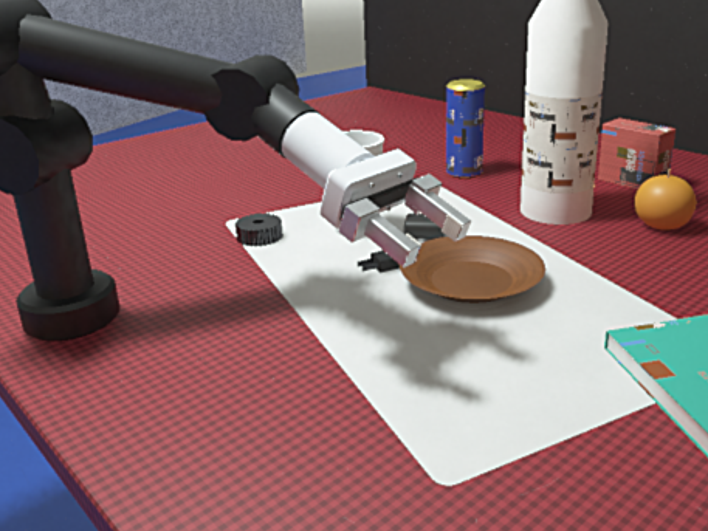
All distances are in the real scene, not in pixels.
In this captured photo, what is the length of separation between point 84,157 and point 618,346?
49.5 centimetres

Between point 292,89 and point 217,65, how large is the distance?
0.237ft

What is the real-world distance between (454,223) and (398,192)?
0.180 ft

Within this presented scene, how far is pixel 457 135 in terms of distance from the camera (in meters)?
0.999

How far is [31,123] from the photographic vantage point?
1.974 ft

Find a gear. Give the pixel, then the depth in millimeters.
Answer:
(259, 229), 836 millimeters

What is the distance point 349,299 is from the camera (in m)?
0.718

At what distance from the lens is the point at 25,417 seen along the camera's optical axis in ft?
1.918

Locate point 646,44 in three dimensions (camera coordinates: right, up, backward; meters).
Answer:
(0.460, 0.348, -1.091)

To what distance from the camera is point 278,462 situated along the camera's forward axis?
1.680 feet

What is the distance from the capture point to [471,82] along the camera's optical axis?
38.93 inches

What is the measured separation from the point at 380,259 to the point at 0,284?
40.4 centimetres

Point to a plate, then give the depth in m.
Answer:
[474,268], 0.756 m

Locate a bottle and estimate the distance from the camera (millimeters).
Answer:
[563, 96], 795 millimeters

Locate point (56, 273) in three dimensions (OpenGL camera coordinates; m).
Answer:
(-0.265, -0.006, -0.663)

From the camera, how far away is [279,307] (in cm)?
71.2

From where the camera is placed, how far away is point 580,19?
761mm
